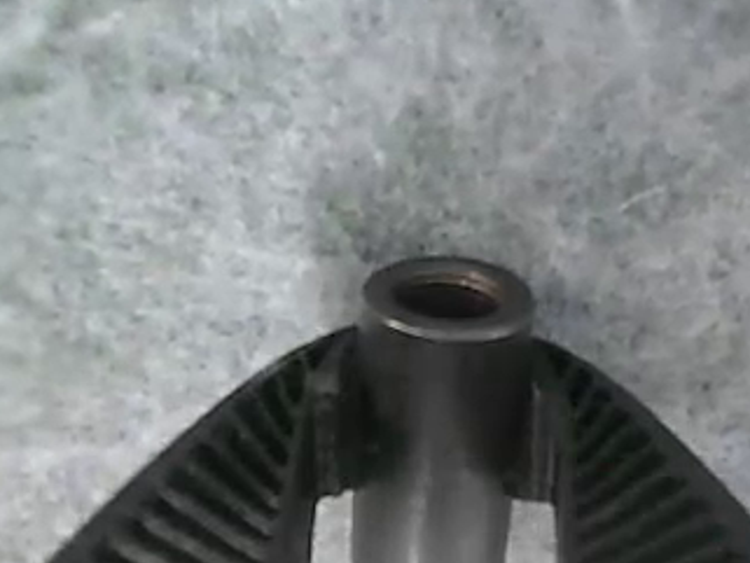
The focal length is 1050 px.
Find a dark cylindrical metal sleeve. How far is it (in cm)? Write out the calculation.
Location: (445, 325)
Edges: (375, 429), (522, 432)
Size in the image = sqrt((522 - 375)**2 + (432 - 429)**2) = 147 px
Actual size ~ 1.6 cm
Depth = focal length * actual size / size in the image = 1050 * 1.6 / 147 = 11.4 cm
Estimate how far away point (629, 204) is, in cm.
11.6
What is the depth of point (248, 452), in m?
0.102
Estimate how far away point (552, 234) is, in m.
0.117
